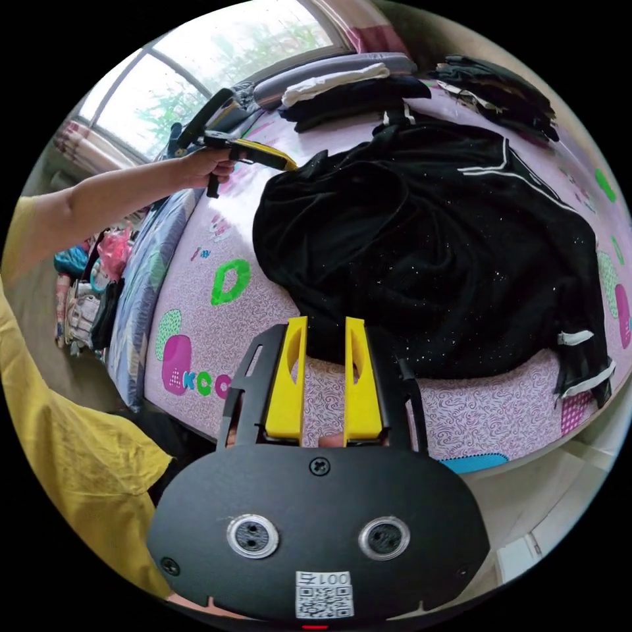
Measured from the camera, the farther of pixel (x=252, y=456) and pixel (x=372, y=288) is pixel (x=372, y=288).
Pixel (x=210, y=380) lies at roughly 24.0 cm from the camera.
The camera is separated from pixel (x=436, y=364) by 13.7 cm.
